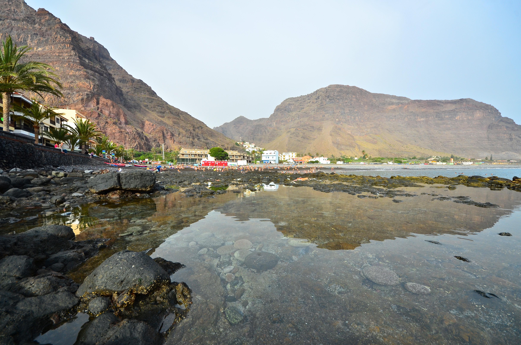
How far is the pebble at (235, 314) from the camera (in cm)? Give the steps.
Endpoints: (225, 315), (243, 315)
Physical size ≈ 25.3 cm
Size in the image = 243 − 225 = 18 px
Focal length ≈ 210 px
Distance from the camera = focal length × physical size / size in the image = 210 × 25.3 / 18 = 295.2 cm
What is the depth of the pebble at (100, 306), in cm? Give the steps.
Endpoints: (88, 304), (110, 304)
Physical size ≈ 30.5 cm
Size in the image = 110 − 88 = 22 px
Distance from the camera = focal length × physical size / size in the image = 210 × 30.5 / 22 = 291.1 cm
